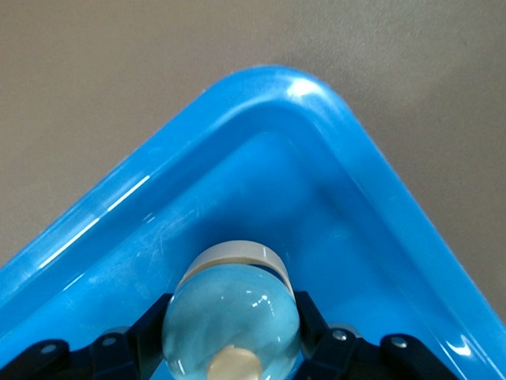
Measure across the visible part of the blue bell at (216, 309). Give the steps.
True span ≈ 5.1 cm
Opposite edges: (167, 309), (296, 309)
Span in pixels = 296 - 167 = 129 px
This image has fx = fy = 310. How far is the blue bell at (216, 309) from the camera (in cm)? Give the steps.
Depth = focal length · true span / span in pixels = 310 · 5.1 / 129 = 12.3 cm
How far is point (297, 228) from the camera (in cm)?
15.2
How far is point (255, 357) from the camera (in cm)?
10.7
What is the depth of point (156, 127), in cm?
15.2
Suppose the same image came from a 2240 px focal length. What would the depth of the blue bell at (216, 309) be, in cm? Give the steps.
Depth = focal length · true span / span in pixels = 2240 · 5.1 / 129 = 88.6 cm
